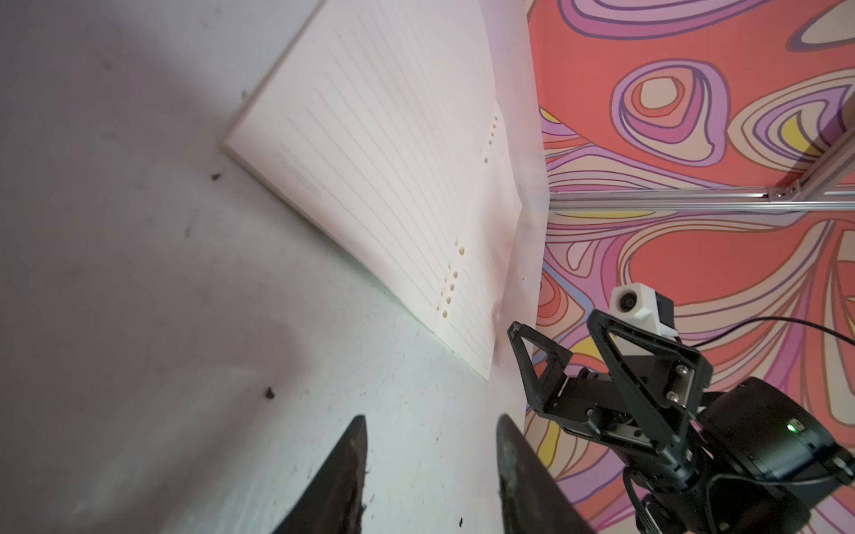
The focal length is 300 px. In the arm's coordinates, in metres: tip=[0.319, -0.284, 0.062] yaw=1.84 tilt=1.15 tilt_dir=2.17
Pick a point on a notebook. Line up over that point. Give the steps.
Notebook: at (369, 127)
Where the gripper would land: (325, 395)
Error right in the picture ≈ 0.031 m
Error up in the picture ≈ 0.096 m
Picture right, in the arm's axes = (cos(yaw), sin(yaw)) = (cos(1.84), sin(1.84)) = (-0.266, 0.964)
Picture up, in the arm's axes = (-sin(yaw), cos(yaw)) = (-0.964, -0.266)
Move = error right · picture right + error up · picture up = 0.031 · (-0.266, 0.964) + 0.096 · (-0.964, -0.266) = (-0.101, 0.004) m
Goal = tip + move = (0.319, -0.284) + (-0.101, 0.004) = (0.218, -0.280) m
Distance to move = √((-0.101)² + 0.004²) = 0.101 m
Already lined up (within 0.02 m)? 0.101 ≥ 0.02, so no
